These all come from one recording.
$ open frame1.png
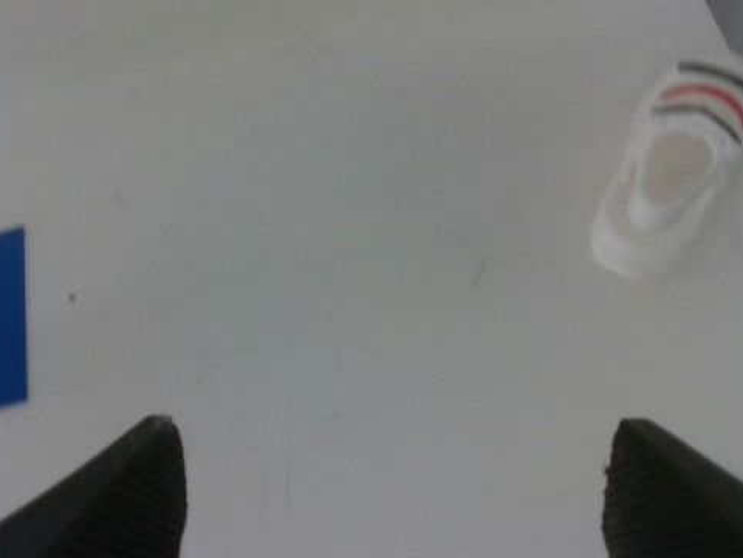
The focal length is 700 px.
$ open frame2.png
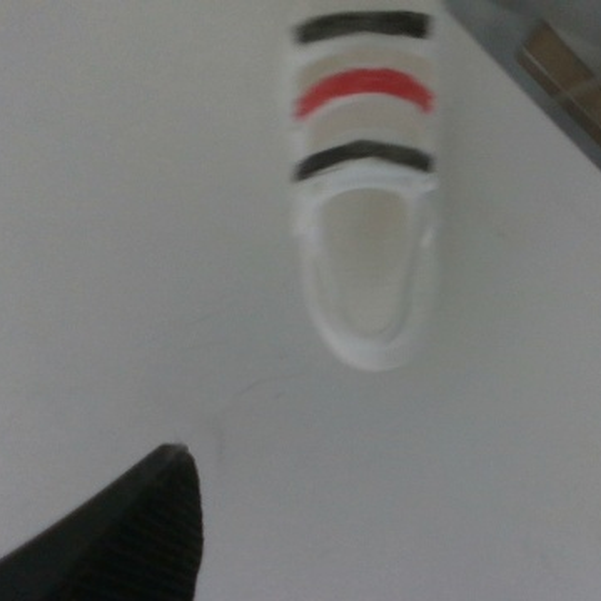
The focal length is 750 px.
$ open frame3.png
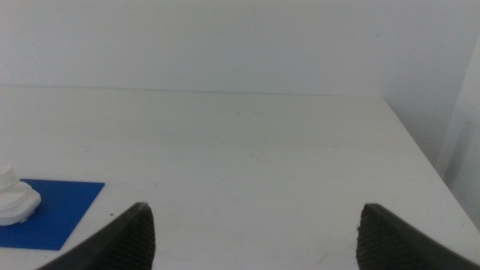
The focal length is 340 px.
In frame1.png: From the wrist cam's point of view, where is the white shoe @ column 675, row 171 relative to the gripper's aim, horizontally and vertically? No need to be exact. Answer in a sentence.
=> Lining the jaws up with the white shoe @ column 675, row 171 requires a translation of 128 mm right and 13 mm up.
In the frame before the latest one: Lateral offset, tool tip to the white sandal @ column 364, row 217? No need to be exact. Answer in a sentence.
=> Measured sideways from the fingers, the position of the white sandal @ column 364, row 217 is 12 mm left.
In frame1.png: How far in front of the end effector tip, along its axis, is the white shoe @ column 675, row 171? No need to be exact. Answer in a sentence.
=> Depth-wise, along the approach, the white shoe @ column 675, row 171 lies in front of the fingers by 196 mm.
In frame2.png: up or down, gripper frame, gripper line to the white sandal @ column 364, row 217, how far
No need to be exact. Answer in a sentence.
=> The gripper-frame vertical offset from the gripper line to the white sandal @ column 364, row 217 comes out to 21 mm up.
